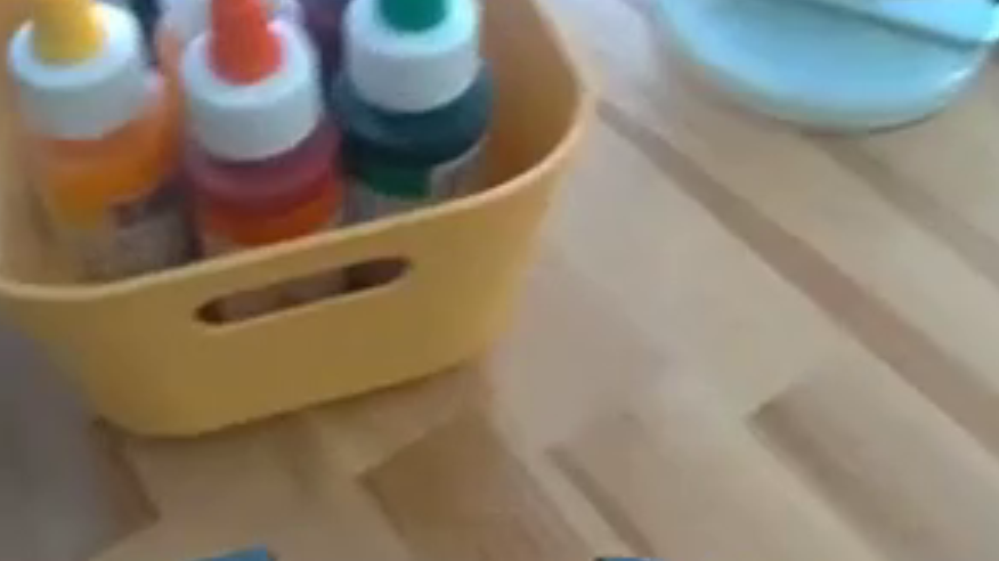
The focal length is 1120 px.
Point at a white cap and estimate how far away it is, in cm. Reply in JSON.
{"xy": [408, 66], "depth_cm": 22.5}
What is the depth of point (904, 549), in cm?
26.5
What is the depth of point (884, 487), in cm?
27.4
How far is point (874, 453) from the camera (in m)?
0.279
